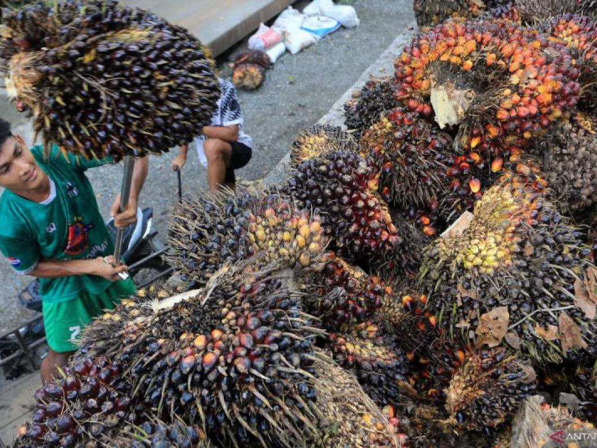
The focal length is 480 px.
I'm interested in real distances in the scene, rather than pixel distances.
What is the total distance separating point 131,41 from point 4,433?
2.38 m

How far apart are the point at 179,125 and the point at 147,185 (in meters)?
4.19

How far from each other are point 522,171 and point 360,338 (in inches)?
39.7

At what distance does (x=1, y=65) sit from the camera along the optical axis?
1.38m

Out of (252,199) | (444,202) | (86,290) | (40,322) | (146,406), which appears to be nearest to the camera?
(146,406)

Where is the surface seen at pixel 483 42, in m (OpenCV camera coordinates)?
(0.78, -0.77, 2.04)

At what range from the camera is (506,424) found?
5.59ft

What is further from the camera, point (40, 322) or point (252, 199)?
point (40, 322)

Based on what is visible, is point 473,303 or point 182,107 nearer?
point 182,107

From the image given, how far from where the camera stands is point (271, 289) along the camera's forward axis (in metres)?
1.36

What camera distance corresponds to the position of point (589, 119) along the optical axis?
235 centimetres

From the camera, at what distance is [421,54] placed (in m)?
2.09

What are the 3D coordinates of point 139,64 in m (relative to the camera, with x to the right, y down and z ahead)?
(-0.44, -0.44, 1.32)

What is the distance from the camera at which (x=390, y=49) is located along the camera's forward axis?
4.18 meters

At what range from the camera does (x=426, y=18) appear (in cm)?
308

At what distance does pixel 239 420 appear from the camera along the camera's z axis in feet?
3.95

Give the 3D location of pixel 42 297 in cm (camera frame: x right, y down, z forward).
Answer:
(-159, 46, 297)

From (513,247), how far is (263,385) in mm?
1089

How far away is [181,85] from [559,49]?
5.34ft

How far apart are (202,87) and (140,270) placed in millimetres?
3077

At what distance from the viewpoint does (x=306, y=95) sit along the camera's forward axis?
22.0 ft

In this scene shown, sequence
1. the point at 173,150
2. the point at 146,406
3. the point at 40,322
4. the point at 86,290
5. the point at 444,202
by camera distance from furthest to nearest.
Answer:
the point at 173,150 → the point at 40,322 → the point at 86,290 → the point at 444,202 → the point at 146,406

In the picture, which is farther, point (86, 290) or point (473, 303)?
point (86, 290)
